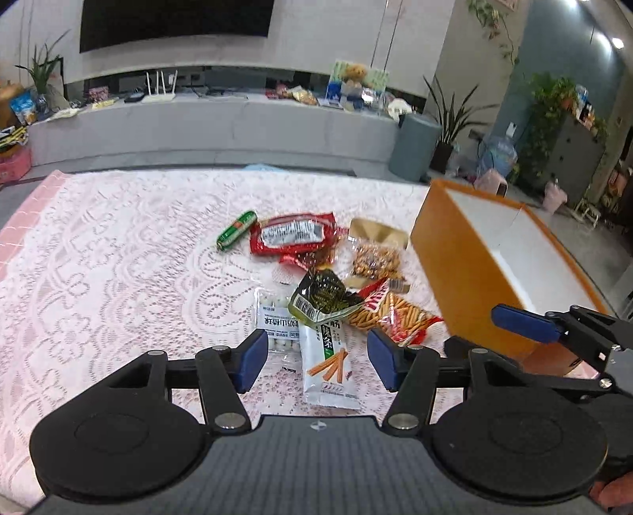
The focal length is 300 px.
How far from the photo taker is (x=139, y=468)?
0.04 metres

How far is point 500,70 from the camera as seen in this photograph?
5.360ft

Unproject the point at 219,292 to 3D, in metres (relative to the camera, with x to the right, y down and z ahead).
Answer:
(-0.114, 0.030, 0.325)

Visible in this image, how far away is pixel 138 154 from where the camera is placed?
1444mm

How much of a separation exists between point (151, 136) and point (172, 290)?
1.57 meters

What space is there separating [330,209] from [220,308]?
0.27 m

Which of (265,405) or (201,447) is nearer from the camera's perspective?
(201,447)

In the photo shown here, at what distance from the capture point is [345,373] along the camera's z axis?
26.8 centimetres

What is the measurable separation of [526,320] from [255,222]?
0.36m

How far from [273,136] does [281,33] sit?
677 millimetres

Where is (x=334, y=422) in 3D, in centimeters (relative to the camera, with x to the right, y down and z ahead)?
(0.3, 3.6, 6.3)

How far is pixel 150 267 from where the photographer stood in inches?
12.95

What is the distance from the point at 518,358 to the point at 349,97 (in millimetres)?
1772

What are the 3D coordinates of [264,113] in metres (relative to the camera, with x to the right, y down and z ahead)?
(-0.310, -0.854, 1.481)

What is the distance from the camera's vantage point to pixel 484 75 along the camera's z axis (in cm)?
166.5

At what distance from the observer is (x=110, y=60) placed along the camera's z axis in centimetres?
116.0

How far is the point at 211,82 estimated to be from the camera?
60.01 inches

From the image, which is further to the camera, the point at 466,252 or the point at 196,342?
the point at 466,252

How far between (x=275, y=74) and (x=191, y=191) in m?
1.55

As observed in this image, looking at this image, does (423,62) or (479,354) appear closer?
(479,354)

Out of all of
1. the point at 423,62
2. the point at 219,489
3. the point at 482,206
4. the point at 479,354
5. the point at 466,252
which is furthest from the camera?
the point at 423,62

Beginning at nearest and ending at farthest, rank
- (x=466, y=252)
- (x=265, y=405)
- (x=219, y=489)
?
(x=219, y=489) → (x=265, y=405) → (x=466, y=252)

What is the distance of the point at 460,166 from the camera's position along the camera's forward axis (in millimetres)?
2089
